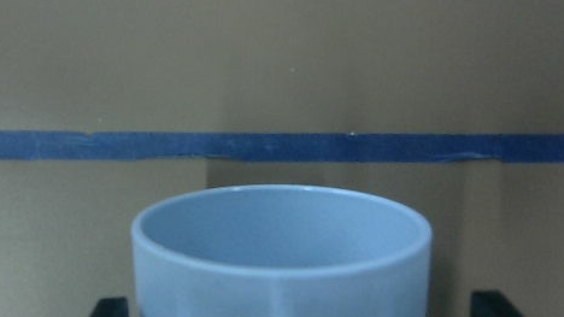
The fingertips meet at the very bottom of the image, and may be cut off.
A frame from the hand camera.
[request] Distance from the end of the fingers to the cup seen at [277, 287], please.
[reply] 4.2 cm
